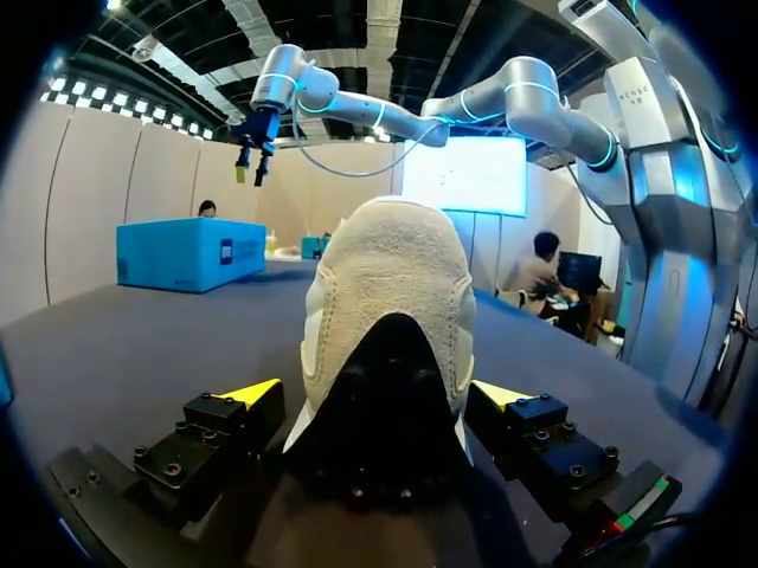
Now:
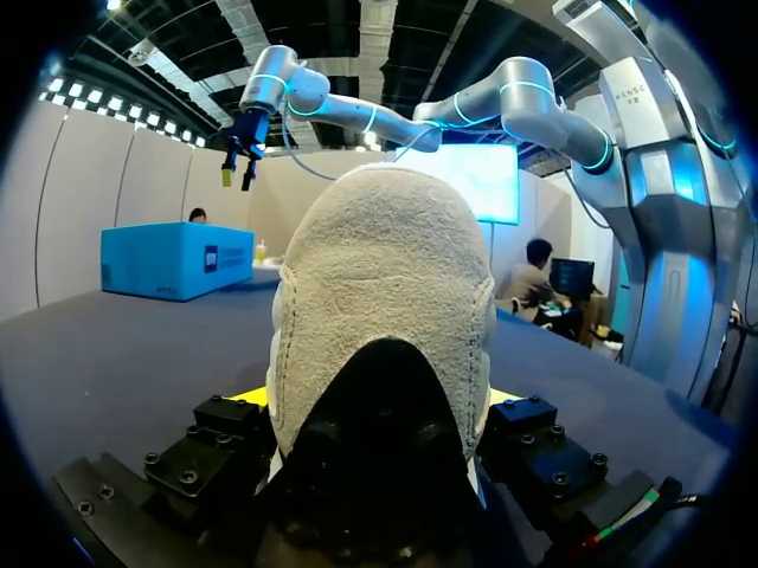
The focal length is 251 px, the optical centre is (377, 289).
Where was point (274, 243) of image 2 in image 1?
[283, 233]
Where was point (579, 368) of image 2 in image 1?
[574, 360]
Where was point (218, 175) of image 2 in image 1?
[230, 170]
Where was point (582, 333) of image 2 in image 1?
[588, 327]
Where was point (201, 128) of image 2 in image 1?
[209, 120]
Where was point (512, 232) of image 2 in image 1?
[519, 225]
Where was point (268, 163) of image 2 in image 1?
[277, 156]
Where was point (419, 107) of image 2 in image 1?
[427, 102]
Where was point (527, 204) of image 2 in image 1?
[535, 196]
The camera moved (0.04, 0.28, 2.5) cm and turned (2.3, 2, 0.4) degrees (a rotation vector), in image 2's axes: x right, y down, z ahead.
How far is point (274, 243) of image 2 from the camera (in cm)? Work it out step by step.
Same point in image 1: (283, 233)
Lens distortion: too large to triangulate
Depth ≈ 246.7 cm
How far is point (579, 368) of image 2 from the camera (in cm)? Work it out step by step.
Same point in image 1: (574, 360)
Lens distortion: too large to triangulate
Depth ≈ 20.8 cm
